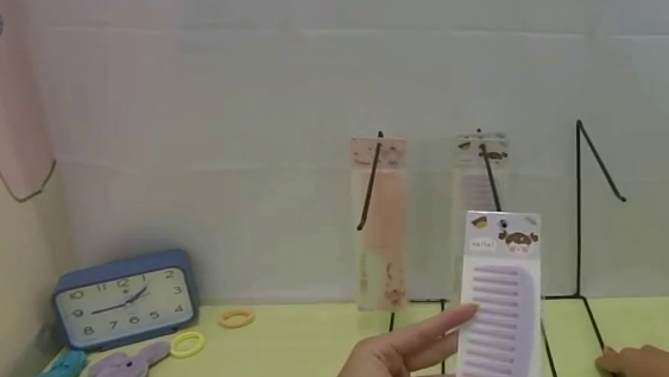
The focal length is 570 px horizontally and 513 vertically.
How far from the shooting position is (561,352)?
0.648m

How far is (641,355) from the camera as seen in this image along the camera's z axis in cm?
52.7

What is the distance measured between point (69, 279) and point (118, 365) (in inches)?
5.09

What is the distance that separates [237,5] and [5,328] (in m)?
0.460

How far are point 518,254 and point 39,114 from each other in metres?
0.613

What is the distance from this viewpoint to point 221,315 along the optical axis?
2.619ft

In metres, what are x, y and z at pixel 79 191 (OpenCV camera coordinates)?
(-0.305, 0.000, 0.782)

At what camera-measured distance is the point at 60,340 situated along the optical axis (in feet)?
2.556

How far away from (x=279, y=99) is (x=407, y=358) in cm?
37.3

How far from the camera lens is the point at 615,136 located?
594 mm

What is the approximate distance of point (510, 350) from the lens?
40.6 cm

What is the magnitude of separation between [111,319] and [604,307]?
61.5cm

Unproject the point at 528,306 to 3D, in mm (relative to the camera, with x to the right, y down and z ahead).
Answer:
(143, 98, 414)

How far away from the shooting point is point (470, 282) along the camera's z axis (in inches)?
17.15

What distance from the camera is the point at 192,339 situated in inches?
30.02

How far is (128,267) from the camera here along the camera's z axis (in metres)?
0.768

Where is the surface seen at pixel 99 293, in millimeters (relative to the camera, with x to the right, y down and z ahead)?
(-272, 135, 772)
